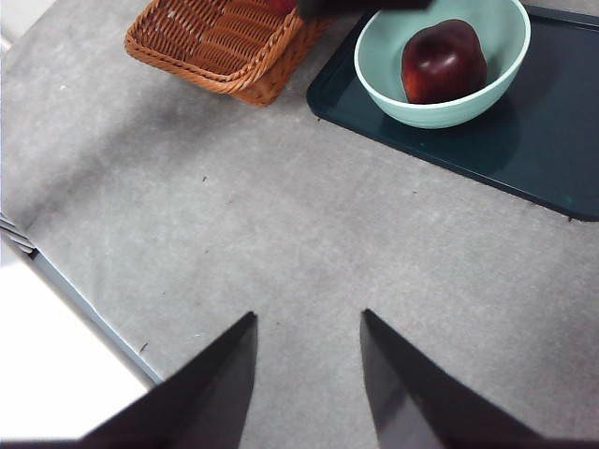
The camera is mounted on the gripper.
To close up the space between the gripper and the bowl at (500,22), which way should the gripper move sideways?
Right
Which should be considered farther from the gripper's fingertips, the basket at (231,47) or the dark tray at (531,147)?
The basket
When the basket at (231,47) is the comparison point, does the bowl at (500,22) sit closer to the camera or farther from it?
Closer
